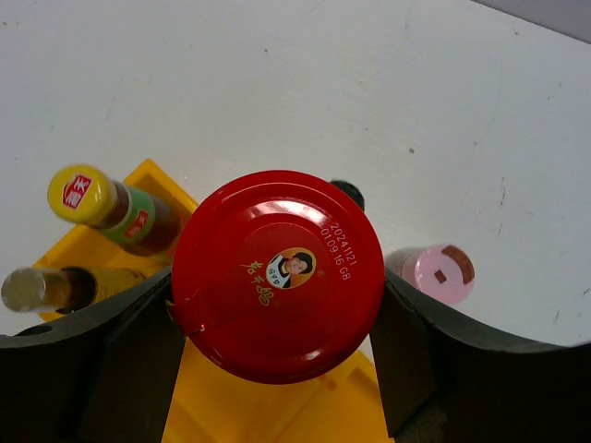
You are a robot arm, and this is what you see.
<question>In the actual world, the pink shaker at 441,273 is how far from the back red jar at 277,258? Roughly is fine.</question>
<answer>204 millimetres</answer>
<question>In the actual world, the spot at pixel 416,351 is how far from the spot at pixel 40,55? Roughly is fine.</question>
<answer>530 millimetres</answer>
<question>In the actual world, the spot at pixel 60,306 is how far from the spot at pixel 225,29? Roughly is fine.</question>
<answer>358 millimetres</answer>
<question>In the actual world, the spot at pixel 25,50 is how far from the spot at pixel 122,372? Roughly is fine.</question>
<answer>505 millimetres</answer>
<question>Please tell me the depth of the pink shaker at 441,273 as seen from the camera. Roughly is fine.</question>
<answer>273 millimetres</answer>
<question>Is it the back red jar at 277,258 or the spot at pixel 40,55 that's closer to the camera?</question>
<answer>the back red jar at 277,258</answer>
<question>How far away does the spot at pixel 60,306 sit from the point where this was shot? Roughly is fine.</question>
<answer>244 millimetres</answer>
